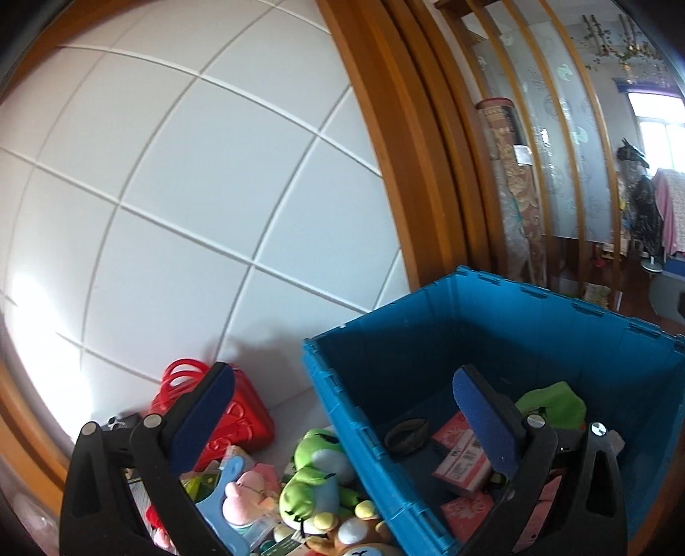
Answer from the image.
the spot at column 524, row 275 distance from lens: 100.1 cm
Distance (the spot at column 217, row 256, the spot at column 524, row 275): 122.6 cm
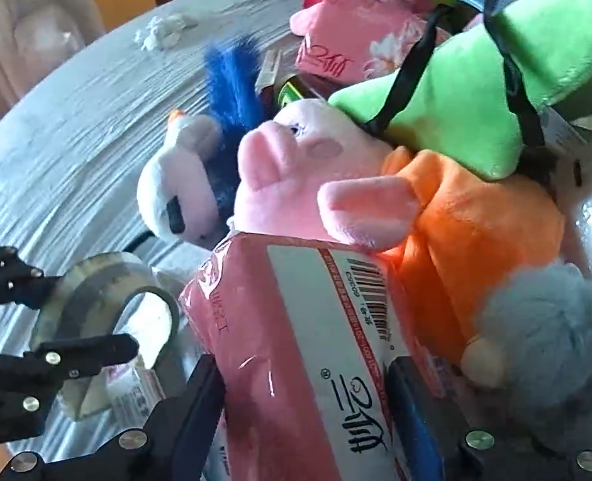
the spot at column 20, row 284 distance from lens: 17.1 cm
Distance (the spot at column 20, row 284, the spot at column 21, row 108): 55.3 cm
